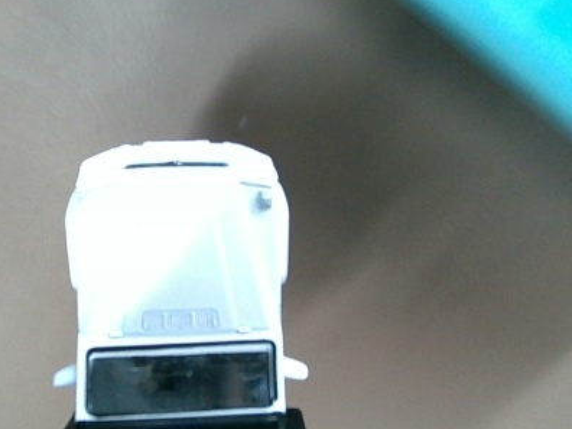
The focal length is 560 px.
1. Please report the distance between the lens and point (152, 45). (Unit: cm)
Somewhere near 24.5 cm.
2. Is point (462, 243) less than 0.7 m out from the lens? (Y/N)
Y.
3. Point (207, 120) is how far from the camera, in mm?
It's roughly 260 mm from the lens.
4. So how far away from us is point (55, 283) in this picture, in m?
That's 0.286 m.
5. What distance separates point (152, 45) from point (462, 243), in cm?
Around 18.2 cm, point to point.
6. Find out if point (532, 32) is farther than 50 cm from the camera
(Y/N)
N.
